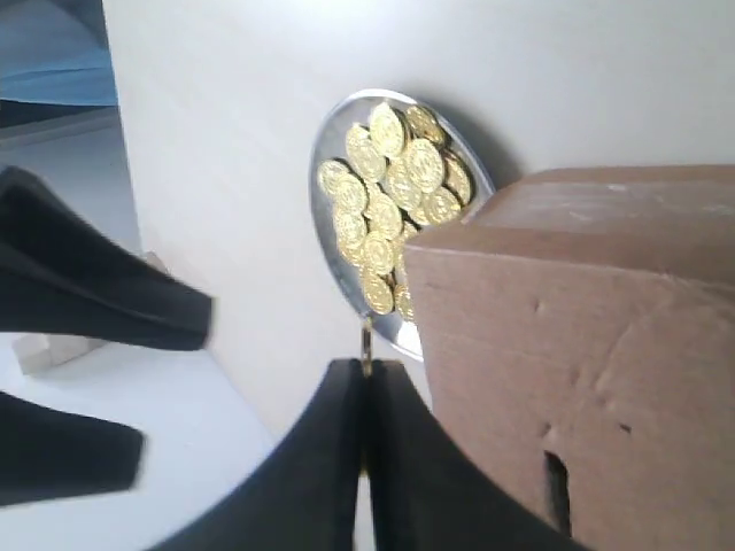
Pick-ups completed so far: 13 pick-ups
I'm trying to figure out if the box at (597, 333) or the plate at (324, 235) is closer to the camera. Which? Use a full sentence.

From the camera's viewpoint, the closer of the box at (597, 333) and the plate at (324, 235) is the box.

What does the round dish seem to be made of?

Silver-coloured metal

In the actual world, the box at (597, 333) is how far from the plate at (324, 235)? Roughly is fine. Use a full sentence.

Taking depth into account, the box at (597, 333) and the plate at (324, 235) are 311 millimetres apart.

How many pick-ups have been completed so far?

13 pick-ups

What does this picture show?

Black gripper fingers are near a round silver plate of gold-coloured coins, with a brown box-like object beside it on a pale surface.

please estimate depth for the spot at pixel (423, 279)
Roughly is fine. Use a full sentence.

The camera depth at the spot at pixel (423, 279) is 233 millimetres.

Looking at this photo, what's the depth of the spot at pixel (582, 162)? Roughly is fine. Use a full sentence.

The camera depth at the spot at pixel (582, 162) is 277 millimetres.

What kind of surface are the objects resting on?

A plain, pale surface

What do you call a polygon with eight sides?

An octagon

